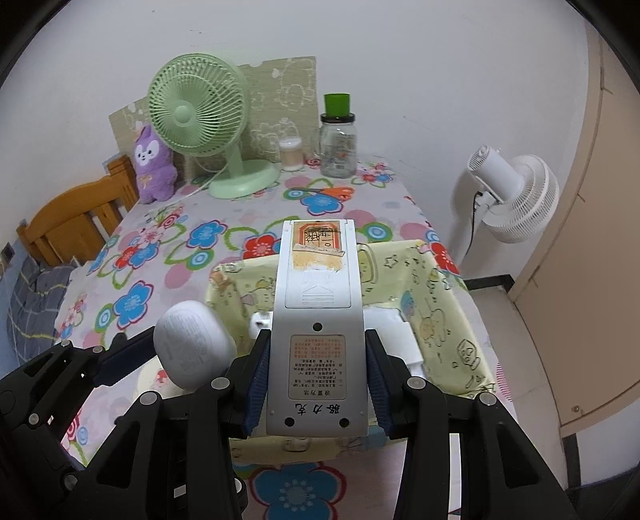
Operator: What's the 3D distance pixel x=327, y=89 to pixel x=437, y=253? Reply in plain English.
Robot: From pixel x=327, y=89 to pixel x=437, y=253 it is 46.4 cm.
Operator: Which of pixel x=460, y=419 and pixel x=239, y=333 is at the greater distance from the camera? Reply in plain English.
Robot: Comparing pixel x=239, y=333 and pixel x=460, y=419, the more distant object is pixel x=239, y=333.
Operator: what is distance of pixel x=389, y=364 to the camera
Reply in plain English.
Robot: Pixel x=389, y=364 has a depth from the camera of 8.8 cm.
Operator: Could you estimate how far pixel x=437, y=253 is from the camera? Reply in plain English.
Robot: Pixel x=437, y=253 appears at a camera distance of 33.9 cm.
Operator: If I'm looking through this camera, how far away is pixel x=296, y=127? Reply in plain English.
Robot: The z-distance from the camera to pixel x=296, y=127 is 54.2 cm.
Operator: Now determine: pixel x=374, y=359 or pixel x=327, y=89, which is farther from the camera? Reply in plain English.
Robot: Seen from the camera, of pixel x=374, y=359 and pixel x=327, y=89 the further one is pixel x=327, y=89.
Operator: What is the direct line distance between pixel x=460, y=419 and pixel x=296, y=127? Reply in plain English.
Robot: The 3D distance between pixel x=460, y=419 and pixel x=296, y=127 comes to 64.5 cm.
